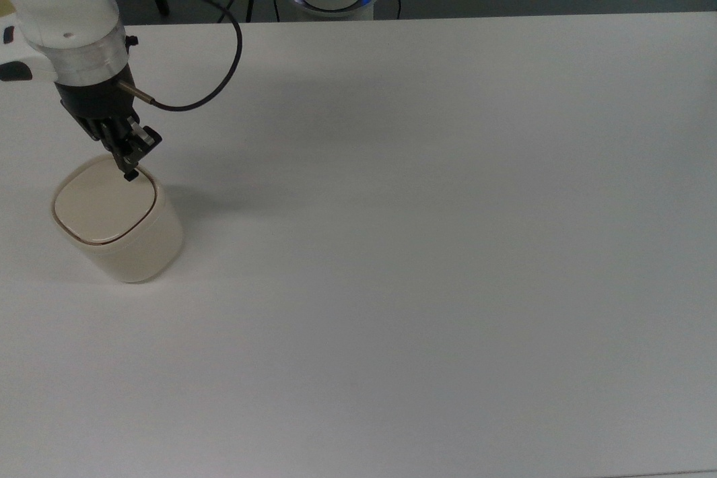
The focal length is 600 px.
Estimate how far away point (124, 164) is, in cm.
72.9
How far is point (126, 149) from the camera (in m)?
0.701
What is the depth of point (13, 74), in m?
0.556
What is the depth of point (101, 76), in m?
0.572
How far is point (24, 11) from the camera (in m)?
0.503
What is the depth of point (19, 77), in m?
0.560
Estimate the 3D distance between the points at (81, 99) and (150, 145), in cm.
8.6
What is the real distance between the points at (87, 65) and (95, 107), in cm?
6.1
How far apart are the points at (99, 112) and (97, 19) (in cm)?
11.1
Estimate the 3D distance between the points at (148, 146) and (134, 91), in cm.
6.0
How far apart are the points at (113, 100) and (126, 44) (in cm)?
6.0
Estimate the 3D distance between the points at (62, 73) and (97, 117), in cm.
6.8
